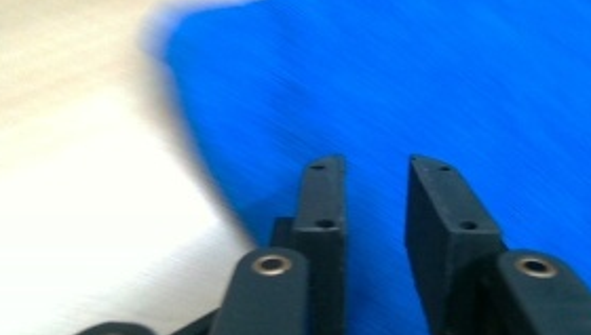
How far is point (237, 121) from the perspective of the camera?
0.470 ft

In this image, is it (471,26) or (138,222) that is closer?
(138,222)

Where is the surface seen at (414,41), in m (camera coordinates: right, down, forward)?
(0.047, -0.049, 0.175)

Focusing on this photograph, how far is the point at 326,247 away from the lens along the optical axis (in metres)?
0.075

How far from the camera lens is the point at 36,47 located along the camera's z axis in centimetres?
14.6

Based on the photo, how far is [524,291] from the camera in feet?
0.199

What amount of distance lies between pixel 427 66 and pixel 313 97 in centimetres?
5.0

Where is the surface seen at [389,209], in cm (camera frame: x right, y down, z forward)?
(2.9, 1.3, 13.7)

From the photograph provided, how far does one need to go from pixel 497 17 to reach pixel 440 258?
0.153 meters

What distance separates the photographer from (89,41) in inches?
5.91

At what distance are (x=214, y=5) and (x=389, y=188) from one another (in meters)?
0.091

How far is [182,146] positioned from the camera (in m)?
0.135

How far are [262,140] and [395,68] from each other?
0.197 feet

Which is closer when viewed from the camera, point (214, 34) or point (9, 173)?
point (9, 173)

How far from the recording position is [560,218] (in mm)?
144

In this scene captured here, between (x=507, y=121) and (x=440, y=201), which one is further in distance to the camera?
(x=507, y=121)

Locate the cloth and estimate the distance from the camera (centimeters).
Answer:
(539,74), 17.8 centimeters

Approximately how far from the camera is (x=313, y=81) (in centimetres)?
15.6
